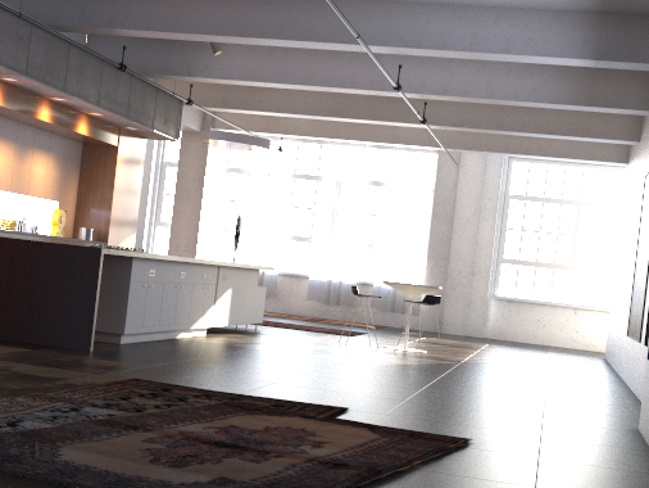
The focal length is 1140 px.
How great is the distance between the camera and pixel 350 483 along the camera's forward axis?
515 centimetres

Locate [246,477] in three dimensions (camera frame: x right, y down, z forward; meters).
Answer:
(-0.34, 1.03, 4.99)

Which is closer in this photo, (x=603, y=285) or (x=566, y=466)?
(x=566, y=466)

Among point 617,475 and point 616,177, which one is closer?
point 617,475

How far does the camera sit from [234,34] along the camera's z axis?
1271 centimetres

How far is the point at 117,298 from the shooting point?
37.9 ft

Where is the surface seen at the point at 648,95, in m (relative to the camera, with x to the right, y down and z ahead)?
(4.11, -1.88, 14.63)

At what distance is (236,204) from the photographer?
80.7 feet

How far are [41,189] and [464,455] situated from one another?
32.8 ft

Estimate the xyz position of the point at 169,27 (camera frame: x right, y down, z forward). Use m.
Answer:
(-1.75, -2.44, 12.86)

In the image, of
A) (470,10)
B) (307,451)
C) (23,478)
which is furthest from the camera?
(470,10)

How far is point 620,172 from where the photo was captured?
2319 cm

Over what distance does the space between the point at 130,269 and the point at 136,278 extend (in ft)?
0.63

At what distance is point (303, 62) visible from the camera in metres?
15.6

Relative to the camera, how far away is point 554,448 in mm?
7383

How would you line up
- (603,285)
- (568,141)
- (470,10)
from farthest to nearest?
(603,285)
(568,141)
(470,10)

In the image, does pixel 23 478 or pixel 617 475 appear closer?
pixel 23 478

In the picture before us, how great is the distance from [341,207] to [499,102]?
9.13 meters

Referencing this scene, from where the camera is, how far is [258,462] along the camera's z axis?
213 inches

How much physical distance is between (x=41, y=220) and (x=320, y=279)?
8.89 metres

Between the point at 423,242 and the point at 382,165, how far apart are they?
73.6 inches

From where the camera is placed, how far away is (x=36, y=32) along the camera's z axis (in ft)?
40.9

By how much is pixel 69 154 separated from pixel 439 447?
1061cm
